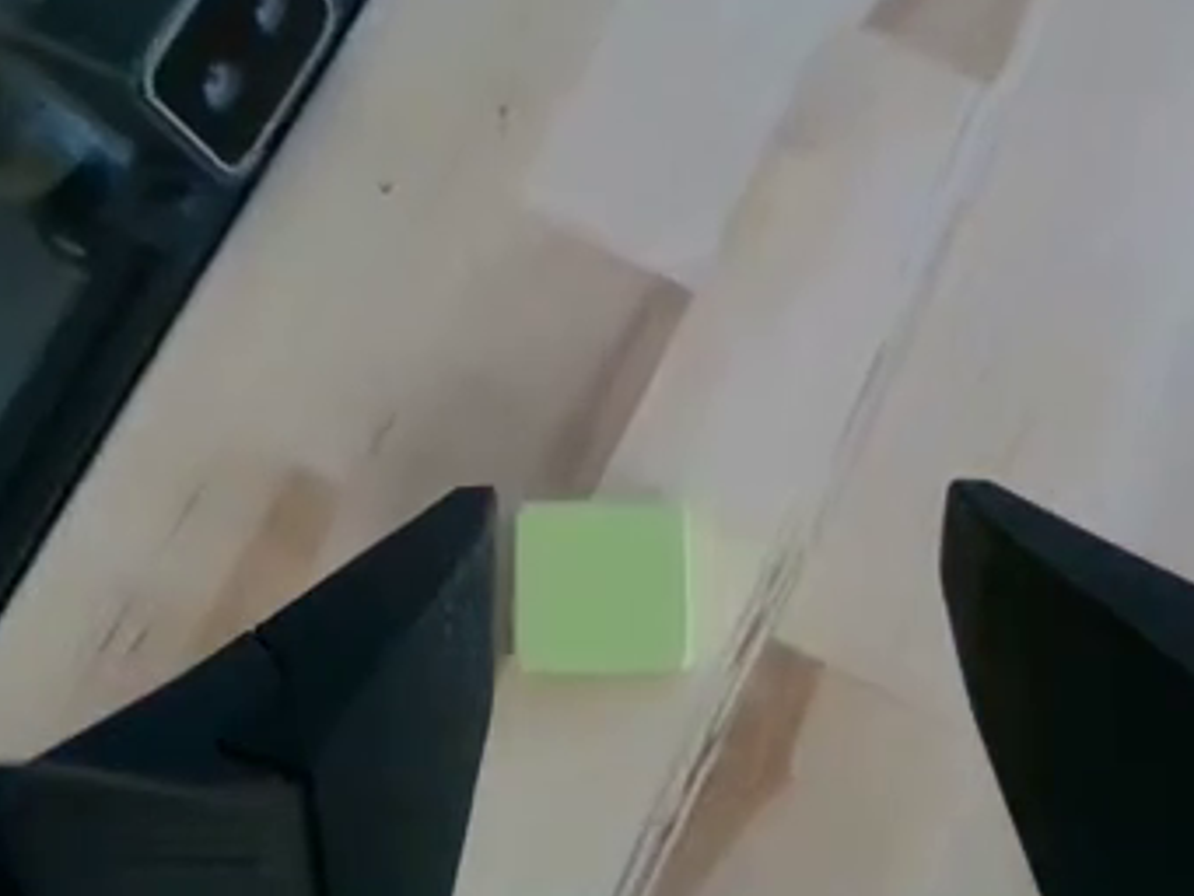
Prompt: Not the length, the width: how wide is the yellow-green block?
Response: My estimate is 3 cm.

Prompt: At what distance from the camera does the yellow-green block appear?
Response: Depth: 20 cm.

